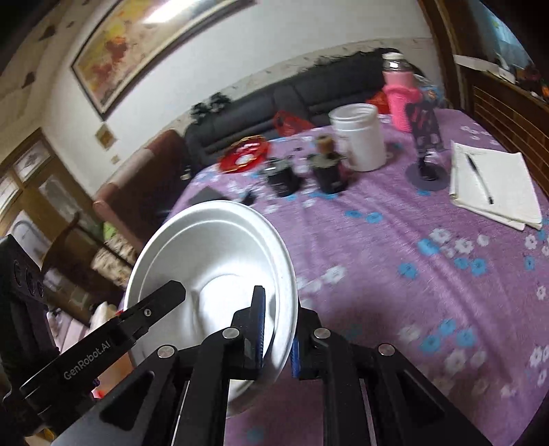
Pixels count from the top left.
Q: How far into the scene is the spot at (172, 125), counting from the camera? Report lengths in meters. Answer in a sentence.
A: Looking through the camera, the spot at (172, 125) is about 1.598 meters away.
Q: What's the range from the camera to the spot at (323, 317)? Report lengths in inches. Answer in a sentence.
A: The spot at (323, 317) sits 8.4 inches from the camera.
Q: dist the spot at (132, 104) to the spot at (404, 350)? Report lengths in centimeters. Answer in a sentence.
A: Measured in 3D, the distance from the spot at (132, 104) to the spot at (404, 350) is 237.6 centimeters.
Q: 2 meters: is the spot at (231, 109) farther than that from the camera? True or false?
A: false
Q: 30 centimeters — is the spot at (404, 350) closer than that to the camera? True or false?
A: true
